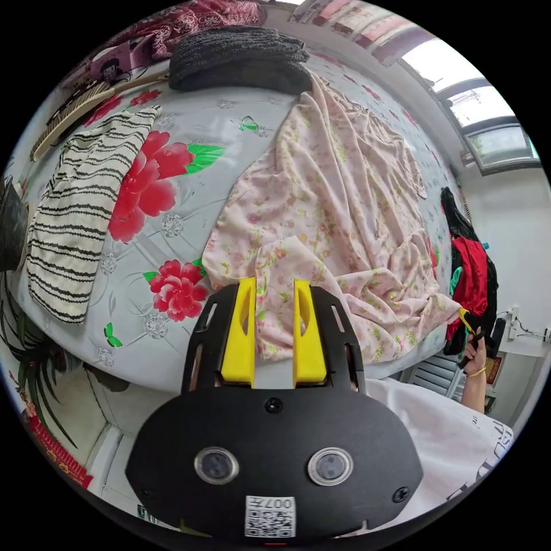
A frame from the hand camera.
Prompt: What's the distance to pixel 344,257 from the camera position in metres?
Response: The camera's distance to pixel 344,257 comes out to 0.250 meters.

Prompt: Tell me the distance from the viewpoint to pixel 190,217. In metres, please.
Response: From the look of it, pixel 190,217 is 0.179 meters from the camera.

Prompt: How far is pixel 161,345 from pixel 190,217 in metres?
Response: The vector from pixel 161,345 to pixel 190,217 has a length of 0.165 meters.

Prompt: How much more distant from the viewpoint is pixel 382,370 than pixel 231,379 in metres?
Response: From the viewpoint, pixel 382,370 is farther than pixel 231,379 by approximately 0.224 meters.

